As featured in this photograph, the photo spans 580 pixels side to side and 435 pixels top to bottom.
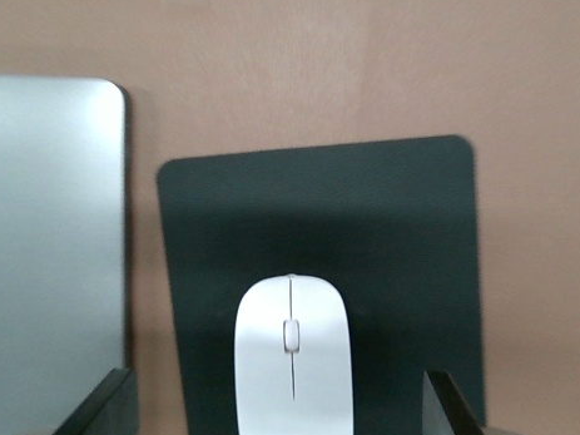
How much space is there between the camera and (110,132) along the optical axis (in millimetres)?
239

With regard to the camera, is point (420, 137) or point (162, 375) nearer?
point (420, 137)

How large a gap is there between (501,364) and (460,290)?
0.047 m

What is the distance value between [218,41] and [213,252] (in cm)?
10.6

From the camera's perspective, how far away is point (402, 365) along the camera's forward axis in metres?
0.258

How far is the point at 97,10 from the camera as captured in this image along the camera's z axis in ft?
0.784

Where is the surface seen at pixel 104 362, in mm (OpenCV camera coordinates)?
(-95, 74, 255)

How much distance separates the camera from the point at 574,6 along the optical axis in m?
0.229

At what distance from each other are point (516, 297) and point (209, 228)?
16.4cm

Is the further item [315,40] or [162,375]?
[162,375]

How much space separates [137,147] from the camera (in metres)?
0.248

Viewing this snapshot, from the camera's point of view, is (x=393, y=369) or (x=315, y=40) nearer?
(x=315, y=40)

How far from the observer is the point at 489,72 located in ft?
0.773

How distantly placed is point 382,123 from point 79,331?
186 millimetres

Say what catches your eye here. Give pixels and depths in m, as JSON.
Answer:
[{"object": "mouse", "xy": [293, 391], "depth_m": 0.234}]

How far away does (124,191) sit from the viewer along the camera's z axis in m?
0.243

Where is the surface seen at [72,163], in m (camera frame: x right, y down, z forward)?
(-0.107, -0.027, 0.241)

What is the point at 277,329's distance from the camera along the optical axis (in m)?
0.232
